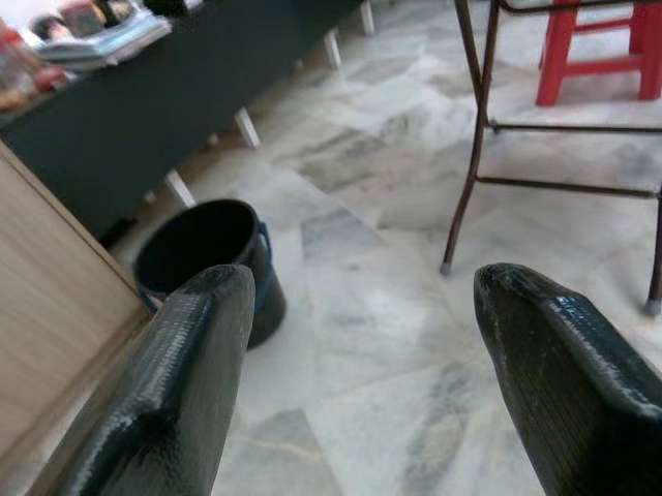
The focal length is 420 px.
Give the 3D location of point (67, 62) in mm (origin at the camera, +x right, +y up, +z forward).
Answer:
(-679, 476, 1078)

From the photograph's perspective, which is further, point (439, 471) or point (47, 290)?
point (47, 290)

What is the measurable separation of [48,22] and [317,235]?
0.992 meters

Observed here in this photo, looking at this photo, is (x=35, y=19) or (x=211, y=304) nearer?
(x=211, y=304)

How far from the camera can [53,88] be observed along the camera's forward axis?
1.001 metres

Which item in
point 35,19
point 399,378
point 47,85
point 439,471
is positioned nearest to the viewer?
point 439,471

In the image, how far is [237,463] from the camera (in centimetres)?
83.0

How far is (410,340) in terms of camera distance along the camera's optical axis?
2.977ft

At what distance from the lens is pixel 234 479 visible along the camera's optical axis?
81.1cm

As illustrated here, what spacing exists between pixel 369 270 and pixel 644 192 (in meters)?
0.604

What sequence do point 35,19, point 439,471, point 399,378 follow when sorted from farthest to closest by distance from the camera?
point 35,19 → point 399,378 → point 439,471

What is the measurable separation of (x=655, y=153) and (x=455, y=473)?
977 millimetres

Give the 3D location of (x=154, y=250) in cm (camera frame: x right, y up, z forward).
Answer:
(-40.7, -1.0, 96.4)

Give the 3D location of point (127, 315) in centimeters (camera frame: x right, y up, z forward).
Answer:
(-51.8, -17.7, 106.3)

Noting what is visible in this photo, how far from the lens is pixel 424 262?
1.043 meters

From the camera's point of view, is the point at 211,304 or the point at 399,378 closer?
the point at 211,304

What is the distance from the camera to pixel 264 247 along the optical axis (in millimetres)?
894

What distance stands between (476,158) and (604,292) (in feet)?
1.303

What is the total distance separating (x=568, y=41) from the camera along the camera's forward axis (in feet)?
4.011

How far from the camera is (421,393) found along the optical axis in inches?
32.46

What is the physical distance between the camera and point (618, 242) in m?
0.928

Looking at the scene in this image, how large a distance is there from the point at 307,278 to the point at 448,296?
36.8 cm

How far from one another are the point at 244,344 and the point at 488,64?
98.2 cm
